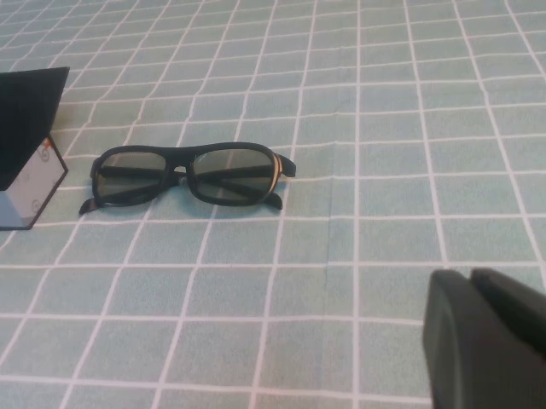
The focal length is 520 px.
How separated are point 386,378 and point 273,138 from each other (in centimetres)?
24.9

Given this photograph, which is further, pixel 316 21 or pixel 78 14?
pixel 78 14

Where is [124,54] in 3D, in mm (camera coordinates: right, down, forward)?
(-185, -202, 654)

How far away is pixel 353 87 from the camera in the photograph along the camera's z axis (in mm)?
505

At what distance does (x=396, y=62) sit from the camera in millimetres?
530

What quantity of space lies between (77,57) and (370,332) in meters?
0.556

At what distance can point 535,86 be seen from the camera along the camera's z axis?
455 millimetres

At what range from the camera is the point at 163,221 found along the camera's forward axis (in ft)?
1.281

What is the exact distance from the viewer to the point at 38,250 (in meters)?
0.385

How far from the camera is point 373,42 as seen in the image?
1.882 ft

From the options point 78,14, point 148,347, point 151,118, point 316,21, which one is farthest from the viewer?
point 78,14

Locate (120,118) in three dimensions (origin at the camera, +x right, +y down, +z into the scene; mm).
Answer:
(-153, -99, 528)

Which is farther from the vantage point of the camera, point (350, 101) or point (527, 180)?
point (350, 101)

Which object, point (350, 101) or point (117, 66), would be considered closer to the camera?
point (350, 101)

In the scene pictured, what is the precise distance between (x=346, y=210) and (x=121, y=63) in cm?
39.9

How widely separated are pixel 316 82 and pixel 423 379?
34.2cm

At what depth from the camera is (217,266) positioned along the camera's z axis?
345mm

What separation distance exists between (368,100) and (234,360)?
11.43 inches

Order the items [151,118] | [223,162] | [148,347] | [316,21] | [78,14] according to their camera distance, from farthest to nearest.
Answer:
[78,14] → [316,21] → [151,118] → [223,162] → [148,347]

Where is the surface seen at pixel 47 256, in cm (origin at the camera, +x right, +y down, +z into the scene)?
(-16.3, 3.0, 37.9)

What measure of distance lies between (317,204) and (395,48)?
10.42 inches

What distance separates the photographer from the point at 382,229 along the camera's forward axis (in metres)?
0.348

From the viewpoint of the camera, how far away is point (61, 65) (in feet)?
2.153
